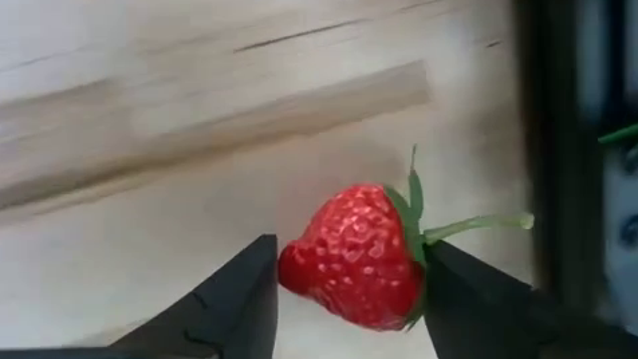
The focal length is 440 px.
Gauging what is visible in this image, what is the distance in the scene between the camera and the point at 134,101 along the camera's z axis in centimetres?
9.5

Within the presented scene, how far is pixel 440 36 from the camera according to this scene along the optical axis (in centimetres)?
10.8

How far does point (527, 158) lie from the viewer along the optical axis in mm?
125

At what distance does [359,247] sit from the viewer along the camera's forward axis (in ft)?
0.312

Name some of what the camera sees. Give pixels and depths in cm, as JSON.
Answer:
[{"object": "strawberry", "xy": [351, 255], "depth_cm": 9.5}]

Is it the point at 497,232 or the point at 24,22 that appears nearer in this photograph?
the point at 24,22

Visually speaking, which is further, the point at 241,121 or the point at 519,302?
the point at 241,121

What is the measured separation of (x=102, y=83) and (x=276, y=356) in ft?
0.281

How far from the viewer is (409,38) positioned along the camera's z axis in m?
0.106

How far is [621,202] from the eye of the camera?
103 mm

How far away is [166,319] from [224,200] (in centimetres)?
4.6

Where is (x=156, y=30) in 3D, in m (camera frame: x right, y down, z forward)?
(-0.035, -0.032, 0.092)

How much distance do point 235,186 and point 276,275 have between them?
0.025 m

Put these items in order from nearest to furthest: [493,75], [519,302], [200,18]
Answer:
[519,302], [200,18], [493,75]

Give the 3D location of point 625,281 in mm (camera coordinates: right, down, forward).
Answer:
(77, 26, 108)

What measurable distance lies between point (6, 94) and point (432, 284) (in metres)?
0.098

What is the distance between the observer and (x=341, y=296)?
96 mm

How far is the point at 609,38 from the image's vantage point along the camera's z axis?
0.316ft
